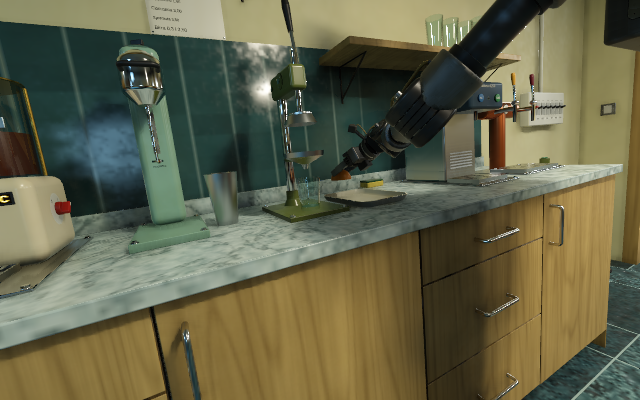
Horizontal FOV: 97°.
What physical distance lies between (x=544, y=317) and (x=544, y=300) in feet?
0.231

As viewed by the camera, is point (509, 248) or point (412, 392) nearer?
point (412, 392)

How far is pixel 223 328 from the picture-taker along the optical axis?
0.519 meters

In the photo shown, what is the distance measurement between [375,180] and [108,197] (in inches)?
40.61

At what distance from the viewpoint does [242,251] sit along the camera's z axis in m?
0.564

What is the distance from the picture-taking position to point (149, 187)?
77.9 centimetres

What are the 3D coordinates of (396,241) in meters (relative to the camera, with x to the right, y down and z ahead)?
(0.187, 0.101, 0.696)

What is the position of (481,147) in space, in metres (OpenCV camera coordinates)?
(1.014, -0.330, 1.790)

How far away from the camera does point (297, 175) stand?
4.021 feet

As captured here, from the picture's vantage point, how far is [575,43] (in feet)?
7.227

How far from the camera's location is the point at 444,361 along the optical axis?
2.705ft

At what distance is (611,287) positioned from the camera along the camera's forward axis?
1915 mm

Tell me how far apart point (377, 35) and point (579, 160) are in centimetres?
221.4

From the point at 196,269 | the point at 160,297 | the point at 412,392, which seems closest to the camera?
the point at 160,297

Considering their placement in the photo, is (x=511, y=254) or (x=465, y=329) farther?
(x=511, y=254)

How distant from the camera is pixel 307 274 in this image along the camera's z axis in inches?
23.23

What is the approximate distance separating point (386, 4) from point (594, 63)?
79.13 inches

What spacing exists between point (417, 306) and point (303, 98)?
90.5 centimetres

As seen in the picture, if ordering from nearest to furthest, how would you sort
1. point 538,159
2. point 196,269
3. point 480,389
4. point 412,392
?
point 196,269 → point 412,392 → point 480,389 → point 538,159

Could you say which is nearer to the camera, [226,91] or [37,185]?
[37,185]

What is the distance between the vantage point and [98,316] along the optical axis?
41.4cm

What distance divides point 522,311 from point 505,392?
0.880ft

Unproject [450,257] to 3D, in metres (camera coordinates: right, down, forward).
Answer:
(0.364, 0.160, 0.795)
